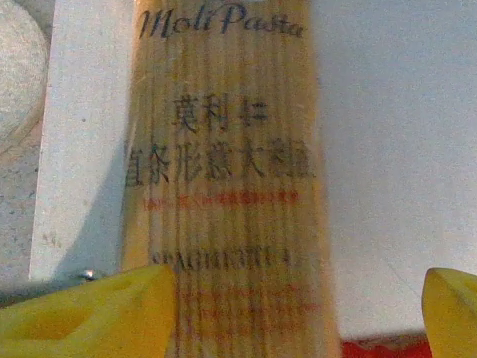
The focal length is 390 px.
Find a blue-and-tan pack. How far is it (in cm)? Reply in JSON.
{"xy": [222, 156], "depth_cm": 13.7}
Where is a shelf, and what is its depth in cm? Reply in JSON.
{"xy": [452, 107], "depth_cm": 18.0}
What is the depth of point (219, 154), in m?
0.137
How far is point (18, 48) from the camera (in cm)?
23.2
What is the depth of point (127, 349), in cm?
7.1
